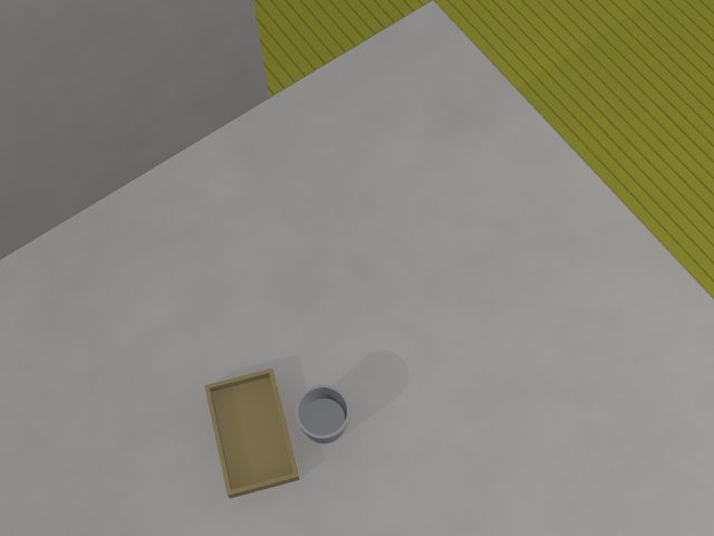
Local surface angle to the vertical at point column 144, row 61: 0°
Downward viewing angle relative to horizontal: 67°
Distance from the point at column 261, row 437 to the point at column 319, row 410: 3.8 cm
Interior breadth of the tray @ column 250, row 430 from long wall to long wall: 3.6 cm
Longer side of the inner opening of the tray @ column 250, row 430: 6.2 cm
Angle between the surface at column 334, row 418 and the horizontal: 0°
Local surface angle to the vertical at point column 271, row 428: 90°
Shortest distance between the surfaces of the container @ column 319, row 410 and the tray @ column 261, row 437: 0.8 cm
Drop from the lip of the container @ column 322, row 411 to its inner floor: 1.8 cm
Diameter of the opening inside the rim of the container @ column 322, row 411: 2.8 cm
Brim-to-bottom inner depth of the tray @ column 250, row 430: 0.8 cm
